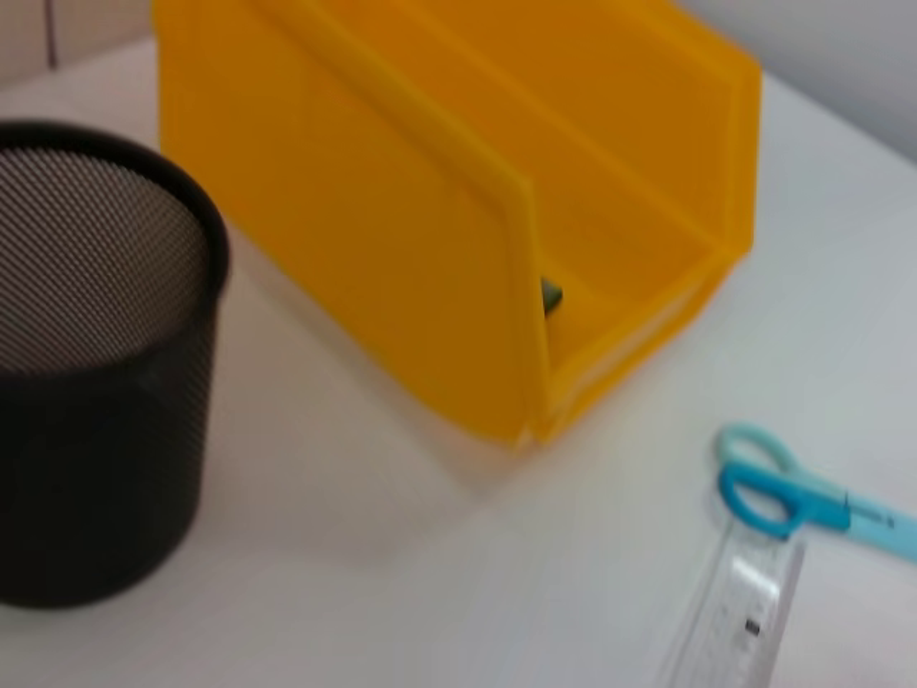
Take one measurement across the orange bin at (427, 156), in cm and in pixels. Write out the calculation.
Actual size ≈ 20.8 cm
Edges: (237, 221), (752, 221)
Size in pixels = 752 - 237 = 515 px
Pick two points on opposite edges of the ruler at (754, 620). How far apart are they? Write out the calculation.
Actual size ≈ 3.2 cm
Edges: (701, 603), (784, 630)
Size in pixels = √((784 - 701)² + (630 - 603)²) = 87 px
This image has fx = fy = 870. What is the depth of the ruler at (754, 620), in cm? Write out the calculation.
Distance = focal length × actual size / size in pixels = 870 × 3.2 / 87 = 32.0 cm
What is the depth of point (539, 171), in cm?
38.9
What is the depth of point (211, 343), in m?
0.216
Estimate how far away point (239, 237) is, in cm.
36.9
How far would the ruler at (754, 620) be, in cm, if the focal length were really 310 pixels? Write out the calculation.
Distance = focal length × actual size / size in pixels = 310 × 3.2 / 87 = 11.4 cm
